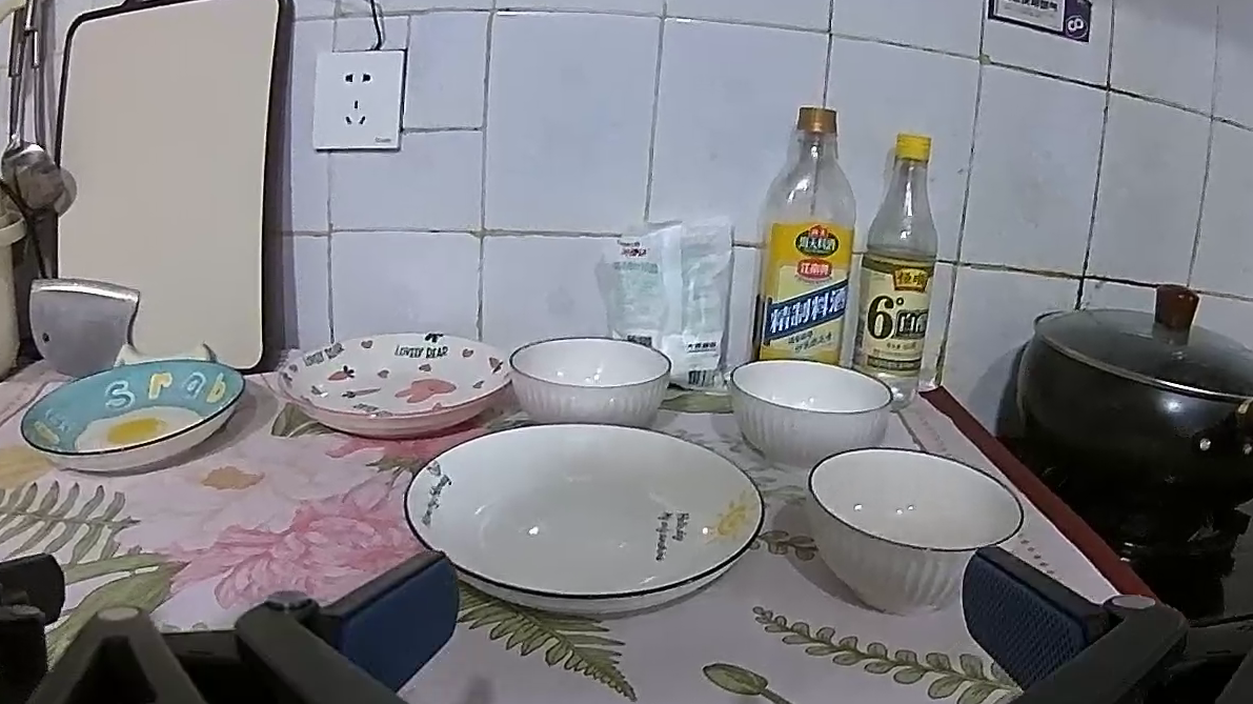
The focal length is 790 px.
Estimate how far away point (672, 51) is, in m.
0.644
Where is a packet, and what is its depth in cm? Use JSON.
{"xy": [663, 276], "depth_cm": 67.5}
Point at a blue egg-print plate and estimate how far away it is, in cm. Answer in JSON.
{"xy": [125, 418], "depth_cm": 51.3}
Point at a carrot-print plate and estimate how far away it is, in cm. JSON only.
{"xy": [405, 385], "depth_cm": 63.4}
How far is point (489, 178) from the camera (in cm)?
66.5
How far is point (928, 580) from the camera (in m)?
0.357
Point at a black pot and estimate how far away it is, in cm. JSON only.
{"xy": [1148, 404], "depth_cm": 50.7}
